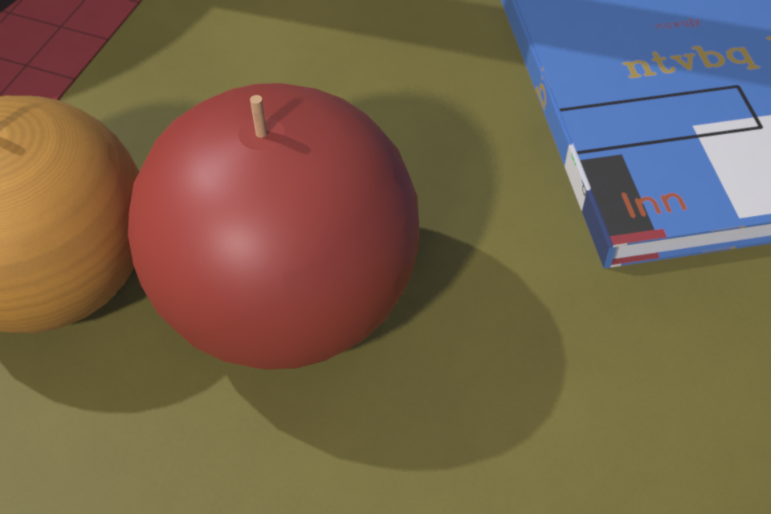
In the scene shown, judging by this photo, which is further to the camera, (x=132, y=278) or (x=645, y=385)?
(x=132, y=278)

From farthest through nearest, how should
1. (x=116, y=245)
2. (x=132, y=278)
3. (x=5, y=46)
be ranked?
(x=5, y=46) > (x=132, y=278) > (x=116, y=245)

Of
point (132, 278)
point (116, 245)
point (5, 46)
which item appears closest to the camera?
point (116, 245)

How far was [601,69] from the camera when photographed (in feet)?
0.995

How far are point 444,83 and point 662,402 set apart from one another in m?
0.126

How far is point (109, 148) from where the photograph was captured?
0.784ft

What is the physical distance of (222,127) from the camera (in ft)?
0.708

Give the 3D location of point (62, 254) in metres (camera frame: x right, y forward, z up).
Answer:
(-0.074, 0.225, 0.000)

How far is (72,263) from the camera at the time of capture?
0.228 metres

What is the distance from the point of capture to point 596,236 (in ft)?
0.894

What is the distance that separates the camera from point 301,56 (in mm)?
324

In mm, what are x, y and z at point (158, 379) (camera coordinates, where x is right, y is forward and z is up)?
(-58, 251, -31)

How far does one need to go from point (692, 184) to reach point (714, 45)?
0.199 ft

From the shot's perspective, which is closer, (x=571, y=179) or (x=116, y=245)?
(x=116, y=245)

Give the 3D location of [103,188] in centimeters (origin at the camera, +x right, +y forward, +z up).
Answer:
(-6.7, 23.2, 1.6)

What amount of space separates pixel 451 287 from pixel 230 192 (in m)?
0.082

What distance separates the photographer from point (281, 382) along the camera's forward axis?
25.0 cm

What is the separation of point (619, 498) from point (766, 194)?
99 millimetres

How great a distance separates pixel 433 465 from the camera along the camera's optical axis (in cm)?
23.5

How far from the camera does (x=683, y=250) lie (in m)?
0.272

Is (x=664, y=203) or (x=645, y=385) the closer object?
(x=645, y=385)

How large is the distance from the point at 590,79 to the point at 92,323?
0.163 m

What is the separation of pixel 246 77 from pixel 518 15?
0.091 m
